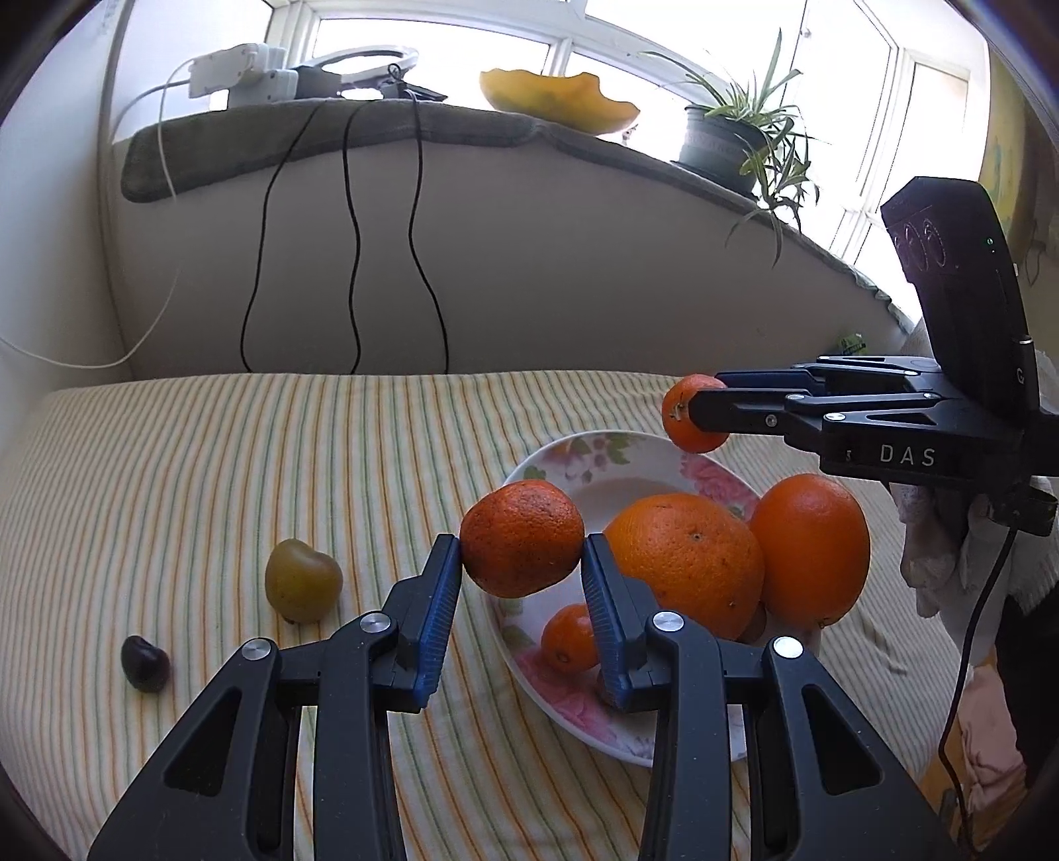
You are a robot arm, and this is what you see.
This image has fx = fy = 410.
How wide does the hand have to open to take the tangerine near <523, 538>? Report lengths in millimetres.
Around 37mm, I'd say.

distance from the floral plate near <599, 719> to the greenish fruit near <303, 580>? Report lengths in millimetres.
Roughly 118mm in a straight line.

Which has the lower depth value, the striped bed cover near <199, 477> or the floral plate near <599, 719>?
Closer: the floral plate

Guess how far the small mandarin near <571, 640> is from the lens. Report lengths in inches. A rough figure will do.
Somewhere near 5in.

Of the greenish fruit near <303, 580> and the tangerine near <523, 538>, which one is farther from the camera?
The greenish fruit, by depth.

